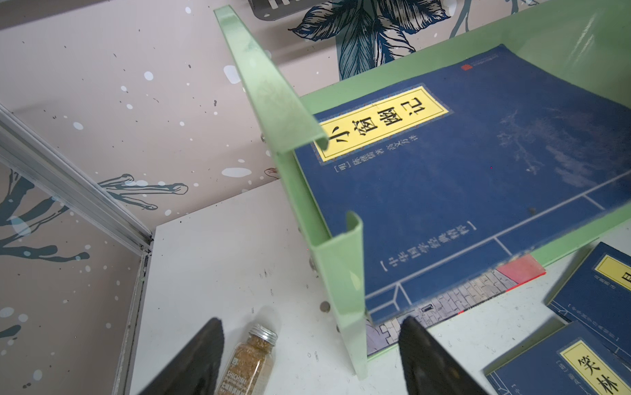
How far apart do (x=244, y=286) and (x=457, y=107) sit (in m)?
0.402

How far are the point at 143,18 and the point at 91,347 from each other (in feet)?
1.643

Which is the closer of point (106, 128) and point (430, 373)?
point (430, 373)

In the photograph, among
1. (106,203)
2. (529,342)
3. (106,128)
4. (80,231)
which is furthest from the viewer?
(106,203)

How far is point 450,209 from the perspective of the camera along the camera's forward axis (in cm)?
11.9

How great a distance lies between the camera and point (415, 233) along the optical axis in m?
0.115

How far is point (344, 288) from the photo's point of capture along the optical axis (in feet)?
0.236

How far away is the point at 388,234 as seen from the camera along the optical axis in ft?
0.382

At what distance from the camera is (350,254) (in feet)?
0.190

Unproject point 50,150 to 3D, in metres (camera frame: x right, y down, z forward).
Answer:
(-0.457, -0.076, 0.385)

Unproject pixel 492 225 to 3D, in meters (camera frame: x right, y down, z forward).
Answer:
(0.084, 0.012, 0.112)

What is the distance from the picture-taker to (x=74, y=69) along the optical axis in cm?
33.5

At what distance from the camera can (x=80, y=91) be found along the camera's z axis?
0.354 m

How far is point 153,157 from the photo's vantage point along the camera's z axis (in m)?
0.458

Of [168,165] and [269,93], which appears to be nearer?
[269,93]

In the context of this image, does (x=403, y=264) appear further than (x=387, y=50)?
No

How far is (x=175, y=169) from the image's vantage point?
0.490 metres

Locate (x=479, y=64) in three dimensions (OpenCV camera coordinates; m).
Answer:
(0.127, -0.096, 0.181)

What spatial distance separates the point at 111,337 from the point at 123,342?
0.027 m

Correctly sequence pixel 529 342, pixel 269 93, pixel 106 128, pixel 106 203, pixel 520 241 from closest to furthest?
pixel 269 93 → pixel 520 241 → pixel 529 342 → pixel 106 128 → pixel 106 203

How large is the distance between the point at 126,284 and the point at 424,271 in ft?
2.025

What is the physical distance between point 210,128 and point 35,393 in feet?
1.426

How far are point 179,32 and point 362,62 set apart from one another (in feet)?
1.105
